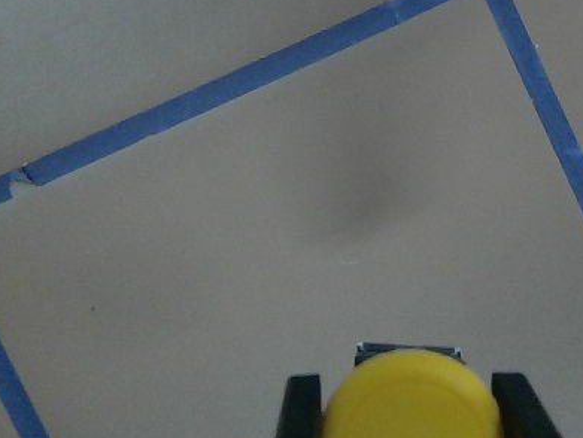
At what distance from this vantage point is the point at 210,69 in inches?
10.68

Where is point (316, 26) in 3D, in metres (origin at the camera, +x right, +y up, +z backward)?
(0.010, 0.076, -0.267)

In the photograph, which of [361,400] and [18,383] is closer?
[361,400]

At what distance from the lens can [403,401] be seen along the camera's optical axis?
14.7cm

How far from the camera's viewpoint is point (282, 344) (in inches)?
11.06

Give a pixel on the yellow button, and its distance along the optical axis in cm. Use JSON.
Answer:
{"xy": [409, 435], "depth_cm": 14.6}

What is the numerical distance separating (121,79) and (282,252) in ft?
0.303

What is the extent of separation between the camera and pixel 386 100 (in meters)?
0.268

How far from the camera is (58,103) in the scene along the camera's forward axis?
27.6 centimetres

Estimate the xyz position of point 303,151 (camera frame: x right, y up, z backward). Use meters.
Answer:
(0.005, 0.027, -0.272)

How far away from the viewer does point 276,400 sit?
28.3cm

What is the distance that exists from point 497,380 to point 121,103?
18.4cm

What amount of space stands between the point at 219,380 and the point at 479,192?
0.127m

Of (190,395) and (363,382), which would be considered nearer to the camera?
(363,382)

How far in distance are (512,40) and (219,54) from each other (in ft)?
0.380

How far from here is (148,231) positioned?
27.9 centimetres

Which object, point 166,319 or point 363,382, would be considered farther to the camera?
point 166,319

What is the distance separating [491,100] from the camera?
10.45 inches
